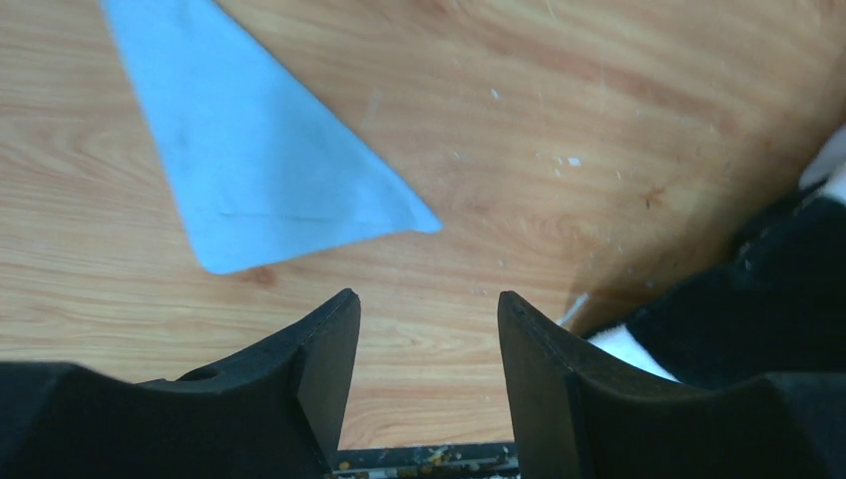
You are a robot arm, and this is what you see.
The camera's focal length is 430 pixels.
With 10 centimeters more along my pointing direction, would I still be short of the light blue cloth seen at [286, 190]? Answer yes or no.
no
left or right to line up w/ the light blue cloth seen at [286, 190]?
Left!
